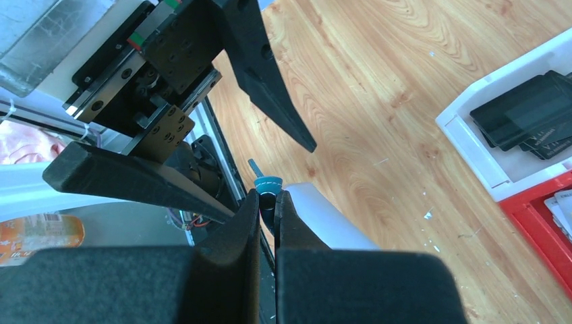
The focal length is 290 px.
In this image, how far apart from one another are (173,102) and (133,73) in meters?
0.047

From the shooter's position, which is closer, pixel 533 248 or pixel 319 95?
pixel 533 248

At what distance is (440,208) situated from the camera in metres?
0.371

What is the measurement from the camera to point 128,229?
588 millimetres

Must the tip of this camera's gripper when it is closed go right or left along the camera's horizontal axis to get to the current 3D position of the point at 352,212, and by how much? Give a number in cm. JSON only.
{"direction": "right", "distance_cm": 10.5}

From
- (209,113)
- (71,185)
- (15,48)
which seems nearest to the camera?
(15,48)

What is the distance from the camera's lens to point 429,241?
1.204 feet

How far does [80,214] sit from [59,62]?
2.229 feet

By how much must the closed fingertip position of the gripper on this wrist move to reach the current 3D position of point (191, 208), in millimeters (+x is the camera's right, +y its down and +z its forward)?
(-51, 11, 31)

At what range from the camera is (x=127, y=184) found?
5.86 inches

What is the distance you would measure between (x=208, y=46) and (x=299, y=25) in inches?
16.32

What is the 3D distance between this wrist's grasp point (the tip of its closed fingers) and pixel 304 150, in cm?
32.3

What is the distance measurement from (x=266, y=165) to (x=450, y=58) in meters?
0.316

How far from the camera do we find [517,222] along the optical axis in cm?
30.7

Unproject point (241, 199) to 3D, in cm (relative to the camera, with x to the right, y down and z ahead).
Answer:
(-7.1, 6.6, 48.8)

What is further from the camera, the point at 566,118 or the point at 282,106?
the point at 566,118

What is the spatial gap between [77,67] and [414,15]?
46.8 centimetres

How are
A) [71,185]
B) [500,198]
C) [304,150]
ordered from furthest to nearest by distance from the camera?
[304,150], [500,198], [71,185]

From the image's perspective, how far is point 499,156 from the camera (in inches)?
13.78

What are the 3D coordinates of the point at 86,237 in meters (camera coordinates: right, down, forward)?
(-0.435, 0.171, 0.633)

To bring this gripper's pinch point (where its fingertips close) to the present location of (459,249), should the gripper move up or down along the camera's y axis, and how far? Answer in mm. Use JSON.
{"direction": "down", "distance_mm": 89}

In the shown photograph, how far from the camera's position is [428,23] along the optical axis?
1.411 feet

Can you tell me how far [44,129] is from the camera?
0.602 meters

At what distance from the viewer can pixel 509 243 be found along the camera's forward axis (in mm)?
333

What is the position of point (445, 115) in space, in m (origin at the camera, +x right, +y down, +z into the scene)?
(0.199, -0.055, 0.354)

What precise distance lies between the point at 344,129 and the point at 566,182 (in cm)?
25.7

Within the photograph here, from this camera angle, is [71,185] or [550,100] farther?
[550,100]
